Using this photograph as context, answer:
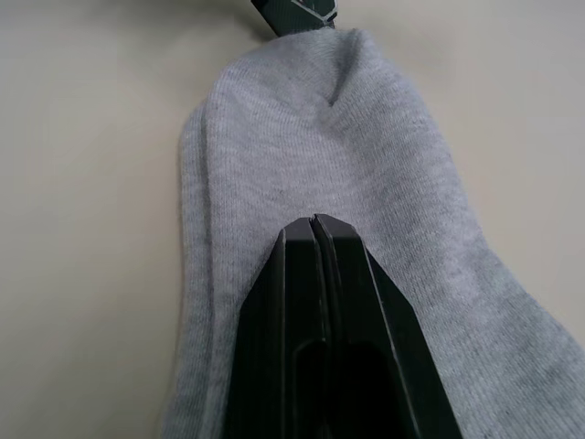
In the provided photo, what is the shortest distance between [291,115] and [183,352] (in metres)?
0.08

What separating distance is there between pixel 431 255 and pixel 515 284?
2.3cm

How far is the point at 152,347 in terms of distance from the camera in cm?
8.0

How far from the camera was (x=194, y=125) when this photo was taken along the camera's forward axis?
11.6cm

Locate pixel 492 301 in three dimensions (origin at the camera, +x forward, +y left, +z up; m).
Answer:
(0.086, -0.048, -0.020)

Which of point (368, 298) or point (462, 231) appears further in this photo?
point (462, 231)

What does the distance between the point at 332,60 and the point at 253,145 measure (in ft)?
0.15

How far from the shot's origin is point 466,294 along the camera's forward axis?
0.278 ft

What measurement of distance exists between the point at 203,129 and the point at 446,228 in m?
0.08

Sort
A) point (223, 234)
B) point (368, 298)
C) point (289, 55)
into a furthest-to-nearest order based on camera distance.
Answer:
point (289, 55), point (223, 234), point (368, 298)

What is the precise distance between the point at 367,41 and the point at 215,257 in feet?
0.33

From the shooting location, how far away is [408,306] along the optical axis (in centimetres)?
6.7

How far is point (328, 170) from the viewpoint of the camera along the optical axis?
0.377 feet

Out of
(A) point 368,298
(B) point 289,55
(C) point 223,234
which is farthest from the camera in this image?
(B) point 289,55

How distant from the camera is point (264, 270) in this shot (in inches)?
2.82

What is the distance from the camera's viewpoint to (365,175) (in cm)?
11.1

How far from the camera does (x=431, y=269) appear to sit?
0.09 m

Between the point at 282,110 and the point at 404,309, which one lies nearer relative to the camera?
the point at 404,309

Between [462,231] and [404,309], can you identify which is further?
[462,231]

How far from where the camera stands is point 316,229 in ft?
0.25

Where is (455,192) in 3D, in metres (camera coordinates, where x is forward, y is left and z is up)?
(0.099, -0.045, 0.007)

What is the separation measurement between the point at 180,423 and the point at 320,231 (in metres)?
0.05

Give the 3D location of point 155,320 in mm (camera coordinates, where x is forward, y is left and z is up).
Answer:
(84, 32, -24)
